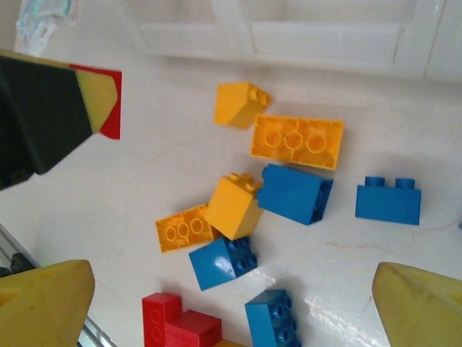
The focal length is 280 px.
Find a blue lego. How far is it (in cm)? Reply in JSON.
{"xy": [225, 259], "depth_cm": 21.3}
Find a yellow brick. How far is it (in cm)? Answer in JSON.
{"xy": [233, 211], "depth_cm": 21.1}
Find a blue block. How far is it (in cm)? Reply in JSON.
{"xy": [379, 202], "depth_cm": 15.8}
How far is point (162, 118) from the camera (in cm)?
30.0
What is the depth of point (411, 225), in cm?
17.5
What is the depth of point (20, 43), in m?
0.50
